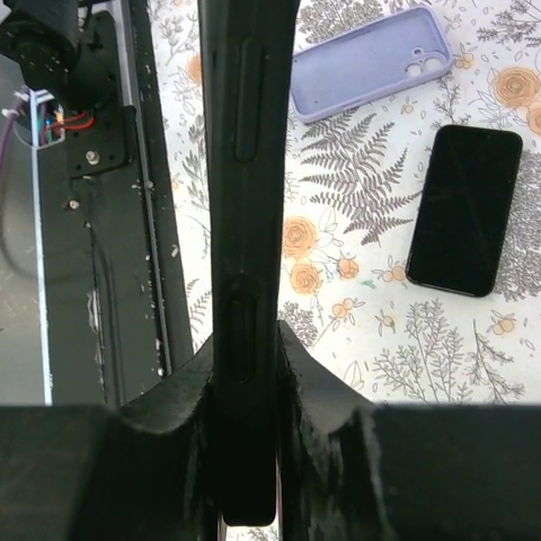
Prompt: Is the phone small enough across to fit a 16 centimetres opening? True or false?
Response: true

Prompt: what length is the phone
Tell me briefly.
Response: The estimate for the length of the phone is 14.5 centimetres.

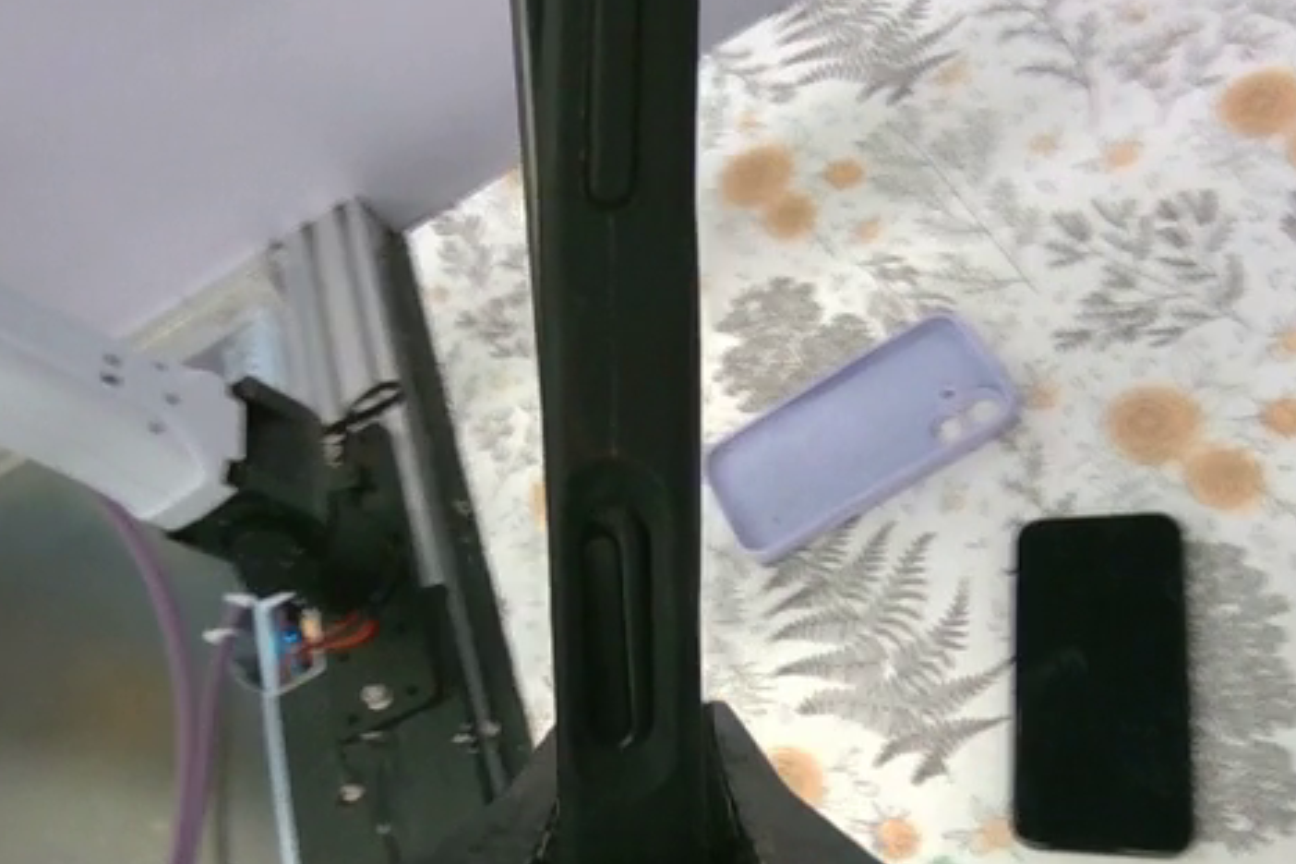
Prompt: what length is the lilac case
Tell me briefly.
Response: The estimate for the length of the lilac case is 15.2 centimetres.

